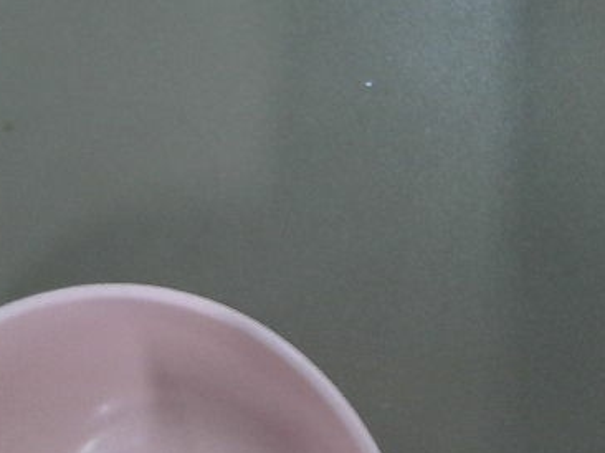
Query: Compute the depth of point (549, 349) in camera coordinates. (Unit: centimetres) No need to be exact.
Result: 22 cm
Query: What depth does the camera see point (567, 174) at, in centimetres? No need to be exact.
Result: 23 cm
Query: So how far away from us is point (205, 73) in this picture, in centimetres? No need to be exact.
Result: 25 cm
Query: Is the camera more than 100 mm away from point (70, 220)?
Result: yes
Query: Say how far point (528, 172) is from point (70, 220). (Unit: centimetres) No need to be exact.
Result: 14 cm
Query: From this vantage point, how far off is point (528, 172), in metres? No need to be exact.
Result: 0.23 m
